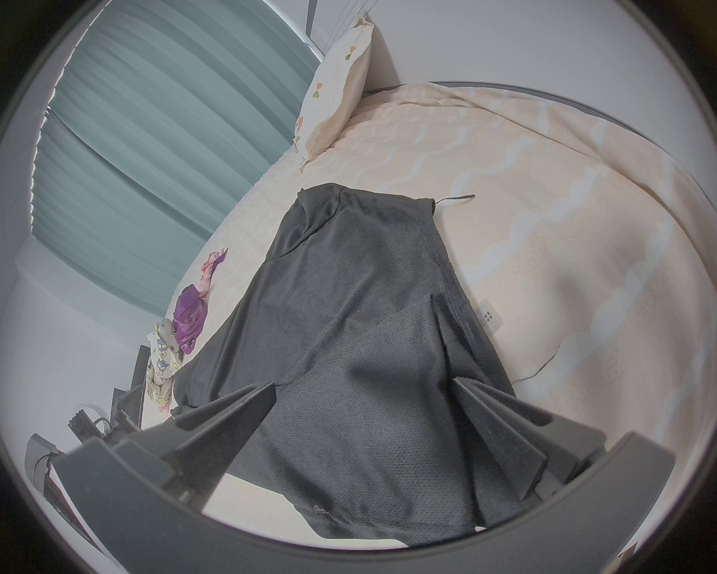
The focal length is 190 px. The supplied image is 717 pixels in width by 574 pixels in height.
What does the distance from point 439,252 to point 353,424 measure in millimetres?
125

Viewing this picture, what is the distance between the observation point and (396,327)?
113 millimetres

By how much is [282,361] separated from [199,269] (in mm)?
950

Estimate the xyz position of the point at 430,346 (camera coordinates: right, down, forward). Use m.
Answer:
(0.039, 0.032, 0.098)

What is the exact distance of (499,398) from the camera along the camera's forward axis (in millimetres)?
60

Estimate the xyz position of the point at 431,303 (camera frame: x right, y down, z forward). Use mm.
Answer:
(44, 10, 110)

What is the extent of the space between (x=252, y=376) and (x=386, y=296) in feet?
0.60

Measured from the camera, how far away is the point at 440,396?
8.5 cm

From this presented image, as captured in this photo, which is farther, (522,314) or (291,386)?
(291,386)

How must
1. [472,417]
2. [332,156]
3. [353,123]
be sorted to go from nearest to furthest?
[472,417], [332,156], [353,123]

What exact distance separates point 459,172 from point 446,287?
0.14 metres

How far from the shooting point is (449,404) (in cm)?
8.2

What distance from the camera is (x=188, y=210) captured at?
3.915 feet

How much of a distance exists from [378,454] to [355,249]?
16.6 centimetres

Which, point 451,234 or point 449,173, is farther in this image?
point 449,173

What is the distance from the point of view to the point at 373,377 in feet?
0.35

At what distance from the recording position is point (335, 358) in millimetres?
126

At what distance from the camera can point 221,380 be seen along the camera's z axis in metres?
0.23

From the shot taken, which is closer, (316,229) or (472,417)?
(472,417)

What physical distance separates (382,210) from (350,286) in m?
0.08

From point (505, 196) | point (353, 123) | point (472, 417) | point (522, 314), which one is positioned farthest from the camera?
point (353, 123)

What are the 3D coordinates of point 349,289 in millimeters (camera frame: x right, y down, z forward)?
(-8, 2, 169)

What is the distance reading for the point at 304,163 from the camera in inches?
17.44
